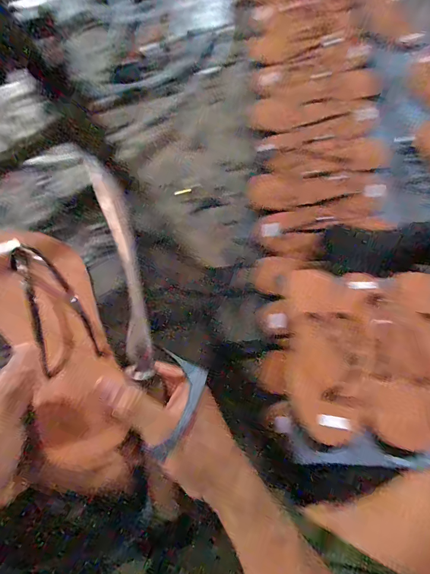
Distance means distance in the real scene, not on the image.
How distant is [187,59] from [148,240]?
1.437 feet

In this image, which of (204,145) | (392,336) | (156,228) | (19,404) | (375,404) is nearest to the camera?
(19,404)

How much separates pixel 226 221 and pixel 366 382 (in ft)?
1.24

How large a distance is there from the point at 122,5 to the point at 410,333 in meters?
0.85

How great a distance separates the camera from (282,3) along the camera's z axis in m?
0.77

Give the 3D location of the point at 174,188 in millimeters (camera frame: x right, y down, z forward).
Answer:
(-77, -188, 674)

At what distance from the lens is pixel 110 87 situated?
70.7cm

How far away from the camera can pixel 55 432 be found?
0.28 metres

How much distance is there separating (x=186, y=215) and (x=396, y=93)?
503mm

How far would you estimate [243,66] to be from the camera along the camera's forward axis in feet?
2.48

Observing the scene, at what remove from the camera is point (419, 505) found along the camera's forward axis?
38.6 centimetres

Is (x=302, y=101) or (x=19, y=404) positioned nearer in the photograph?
(x=19, y=404)

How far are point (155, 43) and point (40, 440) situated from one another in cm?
80.5

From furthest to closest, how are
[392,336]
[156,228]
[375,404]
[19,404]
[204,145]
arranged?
[204,145] → [156,228] → [392,336] → [375,404] → [19,404]

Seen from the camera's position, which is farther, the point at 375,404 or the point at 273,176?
the point at 273,176

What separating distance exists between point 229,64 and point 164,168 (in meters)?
0.29

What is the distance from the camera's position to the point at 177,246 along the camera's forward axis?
64.6 centimetres

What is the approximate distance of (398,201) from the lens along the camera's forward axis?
656mm

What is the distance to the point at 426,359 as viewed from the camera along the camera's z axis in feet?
1.44

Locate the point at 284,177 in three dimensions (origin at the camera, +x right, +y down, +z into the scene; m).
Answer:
(0.132, -0.207, 0.672)

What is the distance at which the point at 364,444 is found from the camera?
40.1 cm

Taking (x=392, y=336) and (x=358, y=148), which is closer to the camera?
(x=392, y=336)

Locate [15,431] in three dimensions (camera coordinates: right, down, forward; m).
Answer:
(-0.152, 0.111, 0.271)
